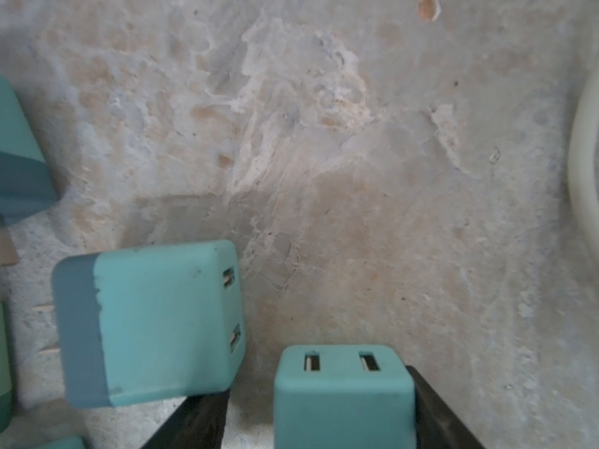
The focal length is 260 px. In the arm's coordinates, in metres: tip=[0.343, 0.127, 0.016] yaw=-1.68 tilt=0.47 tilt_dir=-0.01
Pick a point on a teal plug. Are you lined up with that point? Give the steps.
Teal plug: at (343, 398)
Going straight down, the gripper lands at: (303, 383)
Offset right in the picture ~ 0.012 m
Offset up in the picture ~ 0.006 m, ignoring height (the point only appears below the landing spot because of the viewpoint)
Picture right, in the arm's axes = (cos(yaw), sin(yaw)) = (cos(-1.68), sin(-1.68)) = (-0.109, -0.994)
Picture up, in the arm's axes = (-sin(yaw), cos(yaw)) = (0.994, -0.109)
Move = offset right * picture right + offset up * picture up = 0.012 * (-0.109, -0.994) + 0.006 * (0.994, -0.109) = (0.005, -0.013) m
New position = tip + move = (0.343, 0.127) + (0.005, -0.013) = (0.348, 0.114) m
Length of the move = sqrt(0.005**2 + (-0.013)**2) = 0.014 m
Lined up (within 0.02 m)? 0.014 < 0.02, so yes
